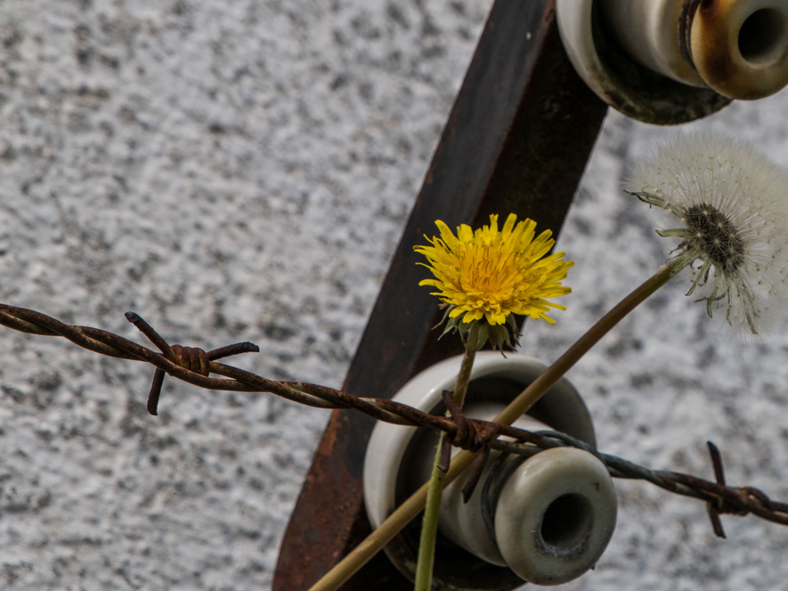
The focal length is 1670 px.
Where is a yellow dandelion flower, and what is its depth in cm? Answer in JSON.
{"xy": [495, 272], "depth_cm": 36.4}
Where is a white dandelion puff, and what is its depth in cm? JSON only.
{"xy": [730, 226], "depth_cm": 39.1}
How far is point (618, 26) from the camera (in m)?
0.438
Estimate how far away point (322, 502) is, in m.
0.472
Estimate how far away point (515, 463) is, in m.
0.411
